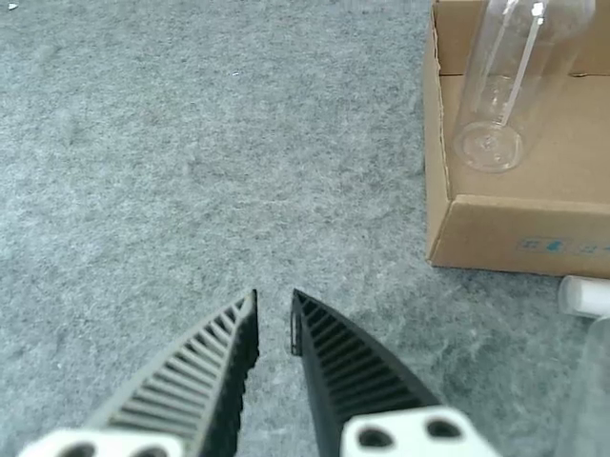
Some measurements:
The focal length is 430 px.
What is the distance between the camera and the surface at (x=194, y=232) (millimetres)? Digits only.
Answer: 245
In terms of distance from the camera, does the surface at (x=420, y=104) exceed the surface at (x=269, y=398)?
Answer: Yes.
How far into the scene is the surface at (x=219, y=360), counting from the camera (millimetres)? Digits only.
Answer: 97
